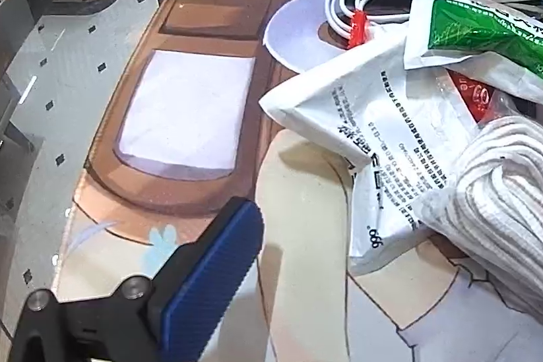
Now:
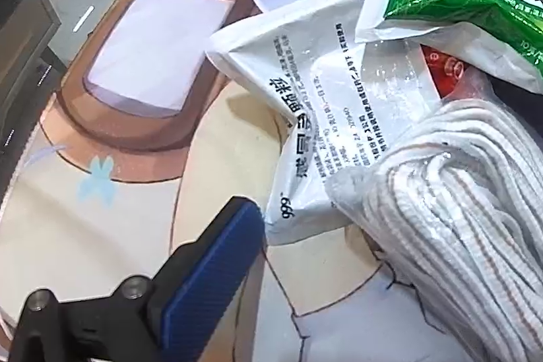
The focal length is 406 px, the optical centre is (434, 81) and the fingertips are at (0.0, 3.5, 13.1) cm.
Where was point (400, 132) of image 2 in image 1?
[455, 156]
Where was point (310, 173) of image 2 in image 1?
[385, 204]
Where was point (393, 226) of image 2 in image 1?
[474, 231]
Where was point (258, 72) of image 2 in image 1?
[324, 122]
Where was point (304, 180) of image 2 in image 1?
[383, 211]
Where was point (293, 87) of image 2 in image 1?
[354, 132]
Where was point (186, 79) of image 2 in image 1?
[230, 138]
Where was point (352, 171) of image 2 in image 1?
[424, 196]
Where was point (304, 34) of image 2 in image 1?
[357, 84]
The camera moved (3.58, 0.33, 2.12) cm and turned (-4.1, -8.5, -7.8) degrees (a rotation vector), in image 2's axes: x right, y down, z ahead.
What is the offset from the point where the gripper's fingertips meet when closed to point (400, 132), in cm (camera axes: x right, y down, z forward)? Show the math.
Same point in image 1: (455, 156)
Lens distortion: small
Corrected for the turn = (455, 156) rotated by (4.1, 8.5, 7.8) degrees = (507, 134)
Shift in x = 507 - 400 = 107 px
Pixels from centre = 507 - 434 = 73 px
Depth = (focal length * move right - pixels from centre * move ahead) / shift = (406 * 3.58 - 73 * 2.12) / 107 = (1453.48 - 154.76) / 107 = 1298.72 / 107 = 12.1 cm
Right of the camera = (x - centre x) * depth / focal length = (400 - 434) * 12.1 / 406 = -1.0 cm
Down from the camera = (y - centre y) * depth / focal length = (132 - 81) * 12.1 / 406 = 1.5 cm
From the fingertips = (right, down, depth) - fingertips = (-1.0, 1.5, 12.1) - (0.0, 3.5, 13.1) = (-1.0, -2.0, -1.0) cm
If I closed now, would that point be between the fingertips? no
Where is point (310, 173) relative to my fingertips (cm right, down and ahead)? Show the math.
Same point in image 1: (385, 204)
Lens distortion: small
Corrected for the turn = (385, 204) rotated by (4.1, 8.5, 7.8) degrees = (432, 168)
Shift in x = 432 - 310 = 122 px
Pixels from centre = 432 - 434 = -2 px
Depth = (focal length * move right - pixels from centre * move ahead) / shift = (406 * 3.58 - (-2) * 2.12) / 122 = (1453.48 - (-4.24)) / 122 = 1457.72 / 122 = 11.9 cm
Right of the camera: about -3.8 cm
Down from the camera: about 2.8 cm
From the fingertips = (right, down, depth) - fingertips = (-3.8, 2.8, 11.9) - (0.0, 3.5, 13.1) = (-3.8, -0.7, -1.2) cm
If I closed now, would that point be between the fingertips? maybe
